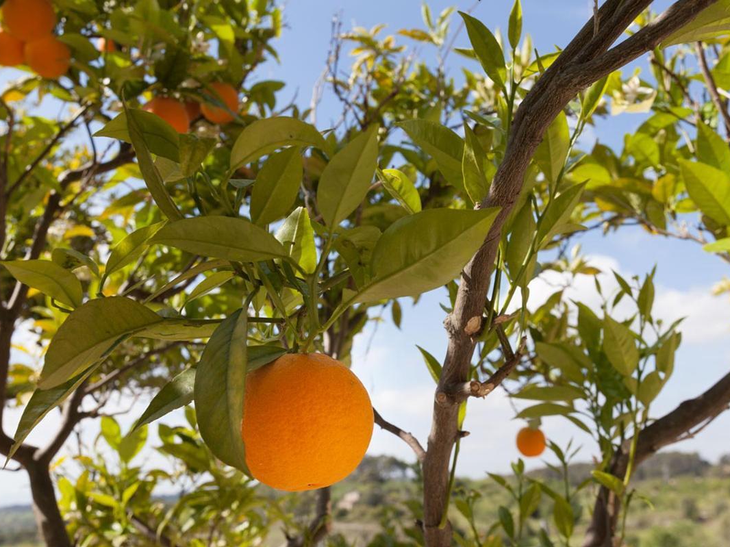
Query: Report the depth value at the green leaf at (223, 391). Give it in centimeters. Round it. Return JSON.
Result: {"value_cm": 42}
